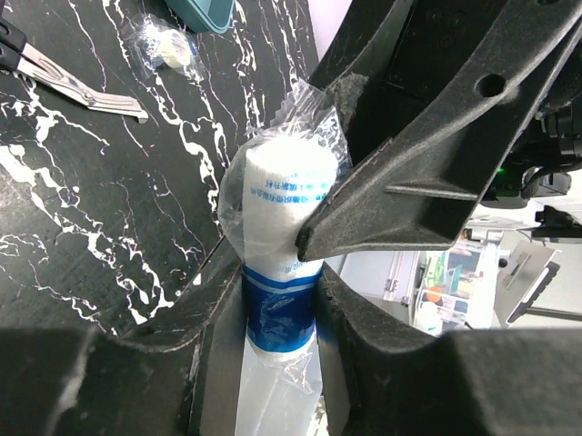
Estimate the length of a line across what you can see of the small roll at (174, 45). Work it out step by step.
True size ≈ 2.9 cm
Endpoints: (174, 30), (174, 67)
Apparent size = 67 - 30 = 37 px
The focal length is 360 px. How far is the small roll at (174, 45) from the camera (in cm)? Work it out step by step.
Distance = focal length × true size / apparent size = 360 × 2.9 / 37 = 28.2 cm
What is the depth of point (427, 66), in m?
0.147
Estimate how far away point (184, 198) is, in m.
0.346
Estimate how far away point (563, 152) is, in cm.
19.2
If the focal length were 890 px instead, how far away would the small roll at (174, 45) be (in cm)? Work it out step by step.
Distance = focal length × true size / apparent size = 890 × 2.9 / 37 = 69.8 cm
